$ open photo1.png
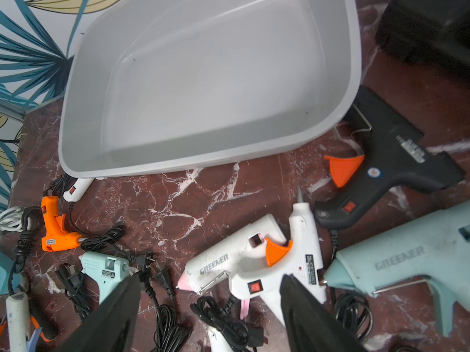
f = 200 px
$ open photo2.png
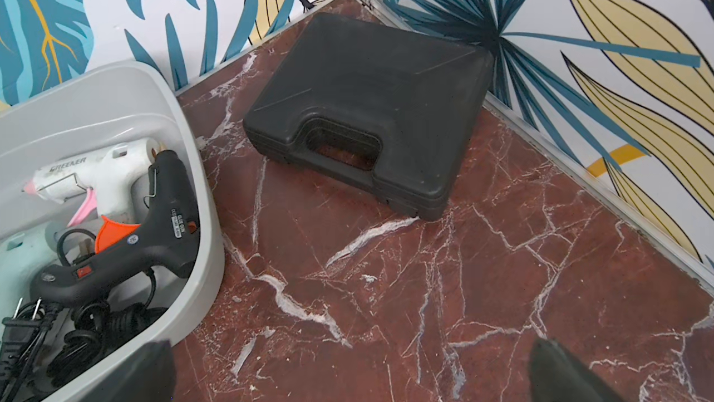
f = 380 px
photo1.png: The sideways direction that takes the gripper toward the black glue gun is right.
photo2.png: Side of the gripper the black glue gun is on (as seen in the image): left
